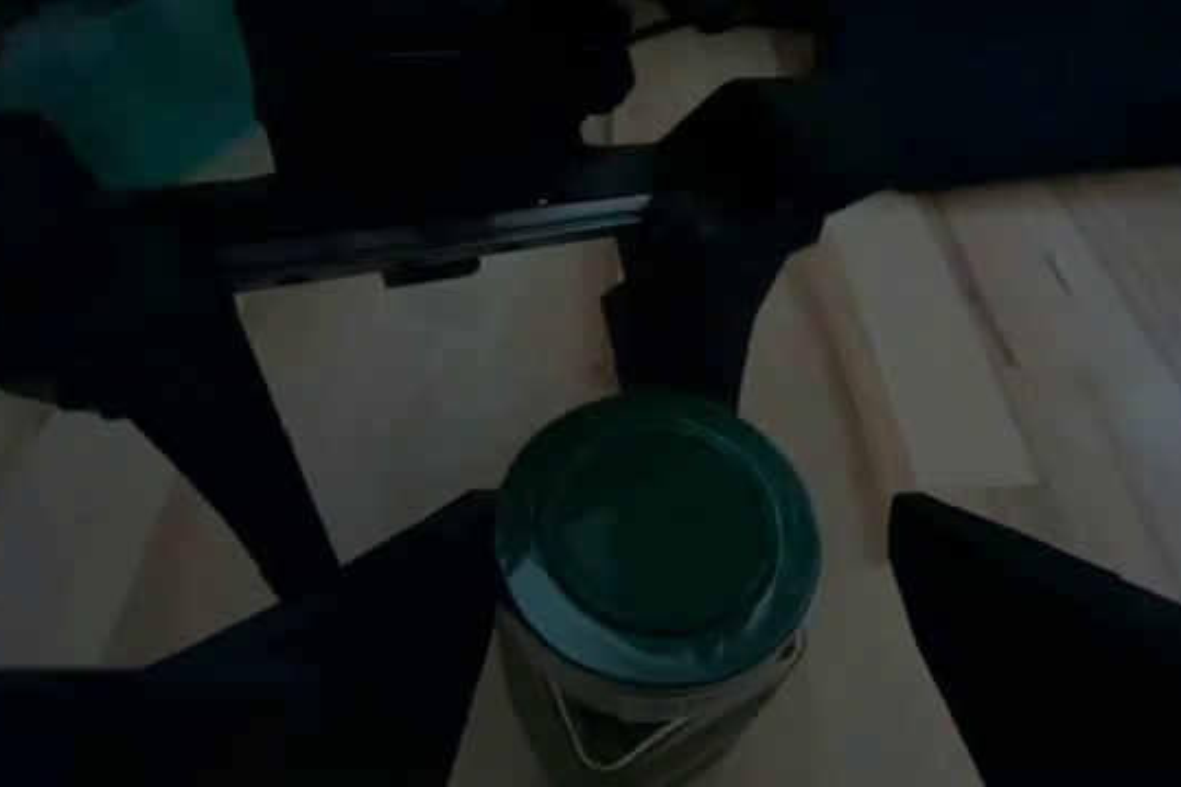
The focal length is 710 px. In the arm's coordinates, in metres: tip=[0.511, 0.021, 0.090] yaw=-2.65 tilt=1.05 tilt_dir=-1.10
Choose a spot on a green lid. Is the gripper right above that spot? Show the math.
Green lid: at (658, 525)
Spot straight below the gripper: (710, 518)
Error right in the picture ≈ -0.008 m
Error up in the picture ≈ -0.007 m
Picture right, in the arm's axes = (cos(yaw), sin(yaw)) = (cos(-2.65), sin(-2.65)) = (-0.882, -0.472)
Picture up, in the arm's axes = (-sin(yaw), cos(yaw)) = (0.472, -0.882)
Move = error right × picture right + error up × picture up = -0.008 × (-0.882, -0.472) + (-0.007) × (0.472, -0.882) = (0.004, 0.010) m
Target = tip + move = (0.511, 0.021) + (0.004, 0.010) = (0.515, 0.031) m
Length of the move = √(0.004² + 0.010²) = 0.011 m
Lined up (within 0.02 m)? 0.011 < 0.02, so yes
